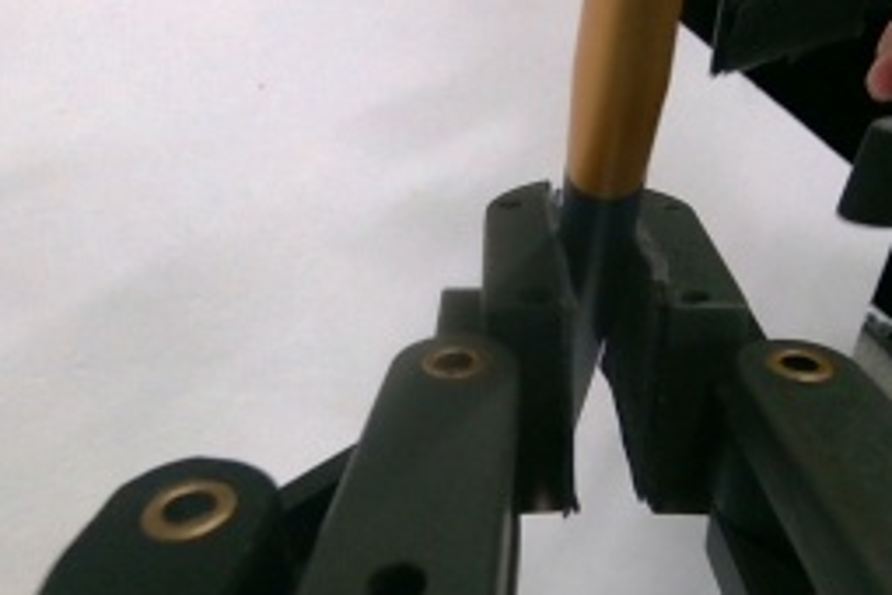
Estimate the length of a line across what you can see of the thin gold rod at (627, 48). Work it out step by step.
Real size: about 1.1 cm
Opposite edges: (577, 41), (670, 54)
Size in the image = sqrt((670 - 577)^2 + (54 - 41)^2) = 94 px
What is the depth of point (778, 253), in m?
0.393
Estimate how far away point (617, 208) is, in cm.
9.7
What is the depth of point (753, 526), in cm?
8.5
